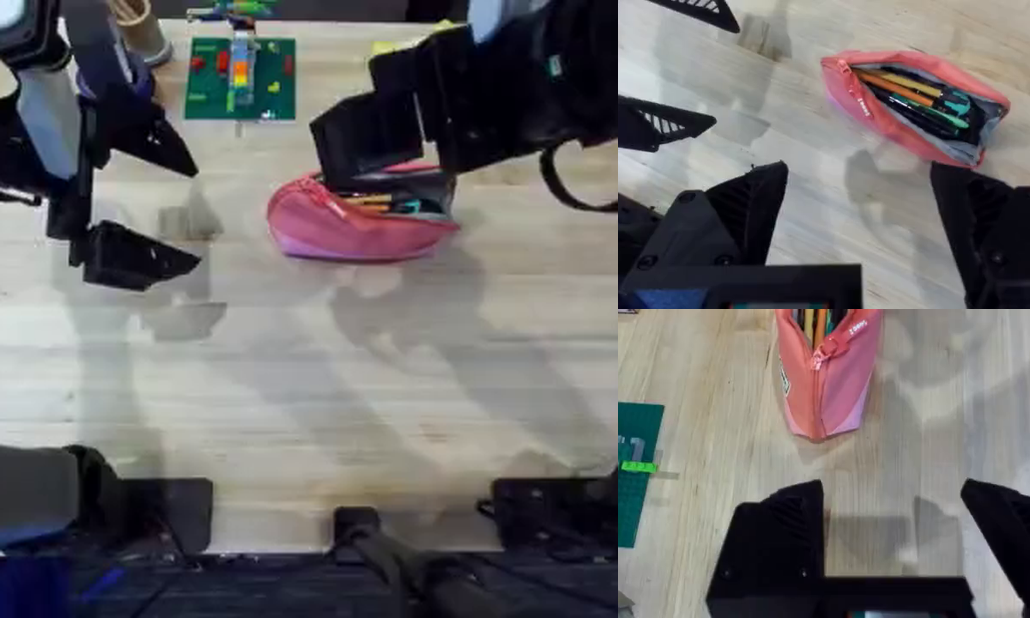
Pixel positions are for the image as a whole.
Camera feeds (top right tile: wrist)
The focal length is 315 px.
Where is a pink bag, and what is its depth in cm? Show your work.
Pixel: (917, 108)
Endpoints: (833, 56), (988, 138)
Size in the image = √((988 − 833)² + (138 − 56)²) = 175 px
True size ≈ 20.8 cm
Distance from the camera = focal length × true size ÷ size in the image = 315 × 20.8 ÷ 175 = 37.4 cm
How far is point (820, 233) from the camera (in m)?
0.455
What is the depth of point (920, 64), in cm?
34.3
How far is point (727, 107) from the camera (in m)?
0.468
